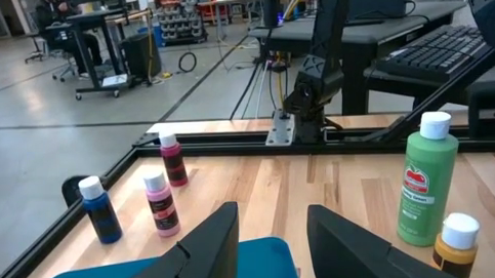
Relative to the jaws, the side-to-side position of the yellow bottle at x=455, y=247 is 182 mm right.
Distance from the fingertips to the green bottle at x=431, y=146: 304 mm.
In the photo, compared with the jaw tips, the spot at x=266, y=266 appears lower.
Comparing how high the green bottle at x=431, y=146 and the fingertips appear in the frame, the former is higher.
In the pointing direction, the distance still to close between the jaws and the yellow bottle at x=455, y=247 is 157 mm.
